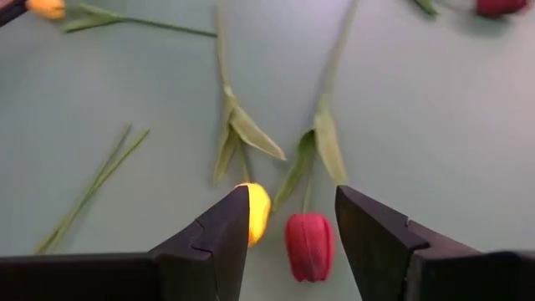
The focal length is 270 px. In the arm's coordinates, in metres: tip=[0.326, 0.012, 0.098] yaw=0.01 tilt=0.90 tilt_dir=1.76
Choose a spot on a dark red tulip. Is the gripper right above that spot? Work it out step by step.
Dark red tulip: at (308, 245)
Going straight down, the gripper lands at: (316, 238)
Offset right in the picture ≈ -0.005 m
Offset up in the picture ≈ -0.005 m
Picture right, in the arm's axes = (cos(yaw), sin(yaw)) = (cos(0.01), sin(0.01)) = (1.000, 0.010)
Picture up, in the arm's axes = (-sin(yaw), cos(yaw)) = (-0.010, 1.000)
Move = offset right · picture right + offset up · picture up = -0.005 · (1.000, 0.010) + (-0.005) · (-0.010, 1.000) = (-0.005, -0.005) m
Goal = tip + move = (0.326, 0.012) + (-0.005, -0.005) = (0.321, 0.007) m
Distance to move = √((-0.005)² + (-0.005)²) = 0.007 m
Lined up (within 0.02 m)? 0.007 < 0.02, so yes
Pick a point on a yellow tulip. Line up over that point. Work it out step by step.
Yellow tulip: at (256, 211)
Going straight down, the gripper lands at: (316, 238)
Offset right in the picture ≈ -0.040 m
Offset up in the picture ≈ 0.018 m
Picture right, in the arm's axes = (cos(yaw), sin(yaw)) = (cos(0.01), sin(0.01)) = (1.000, 0.010)
Picture up, in the arm's axes = (-sin(yaw), cos(yaw)) = (-0.010, 1.000)
Move = offset right · picture right + offset up · picture up = -0.040 · (1.000, 0.010) + 0.018 · (-0.010, 1.000) = (-0.040, 0.018) m
Goal = tip + move = (0.326, 0.012) + (-0.040, 0.018) = (0.286, 0.030) m
Distance to move = √((-0.040)² + 0.018²) = 0.044 m
Already lined up (within 0.02 m)? 0.044 ≥ 0.02, so no
